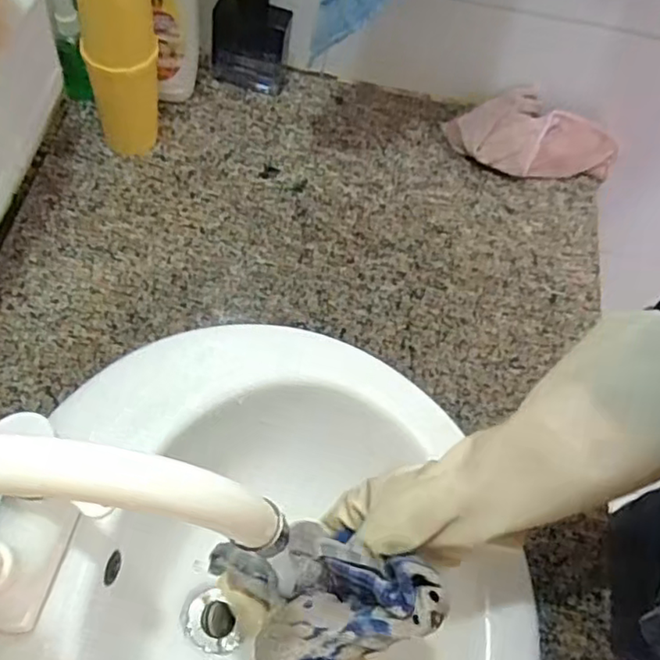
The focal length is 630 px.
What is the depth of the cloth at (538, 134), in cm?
69.8
